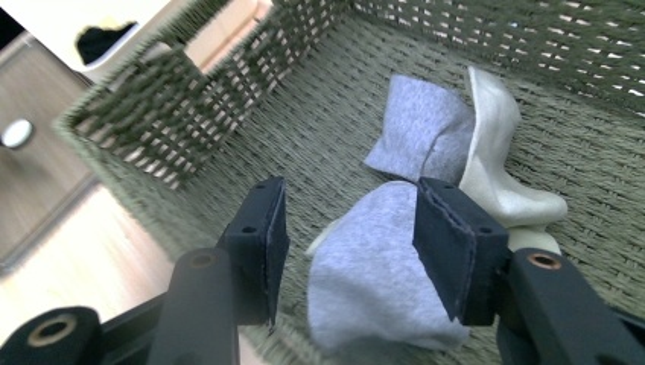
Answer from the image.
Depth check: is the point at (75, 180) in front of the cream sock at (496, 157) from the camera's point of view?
Nope
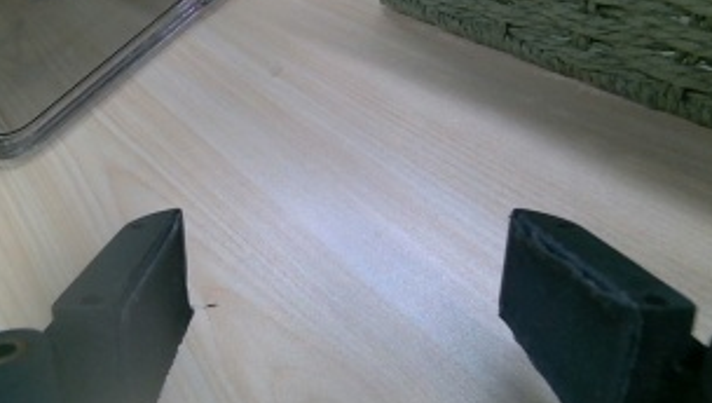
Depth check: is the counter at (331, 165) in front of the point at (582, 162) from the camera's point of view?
Nope
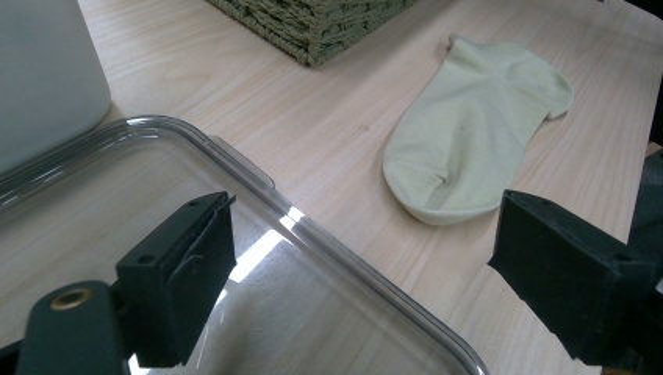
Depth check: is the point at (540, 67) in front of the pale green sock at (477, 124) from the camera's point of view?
Nope
